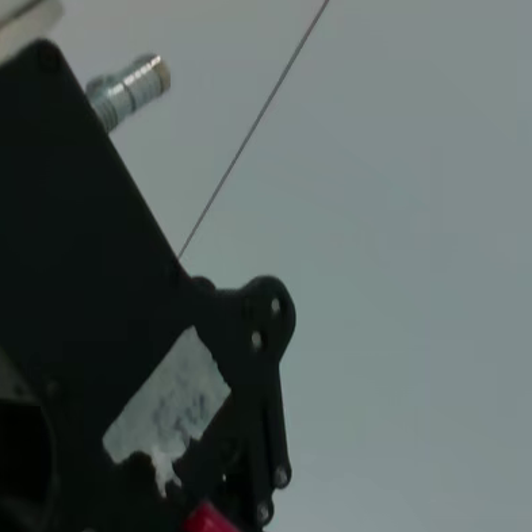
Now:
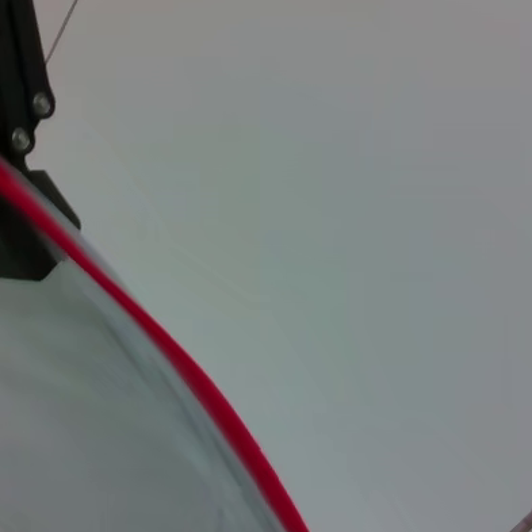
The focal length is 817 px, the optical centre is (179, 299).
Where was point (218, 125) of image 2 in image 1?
[362, 317]
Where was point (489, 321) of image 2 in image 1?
out of view
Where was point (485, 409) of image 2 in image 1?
out of view
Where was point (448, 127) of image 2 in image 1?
out of view
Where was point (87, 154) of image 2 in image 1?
hidden
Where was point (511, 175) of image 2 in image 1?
out of view
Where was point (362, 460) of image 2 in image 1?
out of view
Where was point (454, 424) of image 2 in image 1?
out of view
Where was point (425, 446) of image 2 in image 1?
out of view
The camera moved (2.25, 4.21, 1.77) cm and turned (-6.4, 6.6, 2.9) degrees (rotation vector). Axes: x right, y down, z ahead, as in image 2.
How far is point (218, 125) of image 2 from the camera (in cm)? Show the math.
Same point in image 1: (362, 317)
Lens distortion: small
Without the rotation = (362, 317) rotated by (6.4, -6.6, -2.9) degrees = (264, 219)
Parallax in y = 219 - 125 = 94 px
Pixels from centre = 219 - 299 = -80 px
Depth = (focal length * move down - pixels from centre * move ahead) / parallax = (817 * 4.21 - (-80) * 1.77) / 94 = (3439.57 - (-141.6)) / 94 = 3581.17 / 94 = 38.1 cm
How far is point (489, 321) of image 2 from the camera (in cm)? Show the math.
Same point in image 1: out of view, so can't triangulate
Estimated depth ~ 30.6 cm
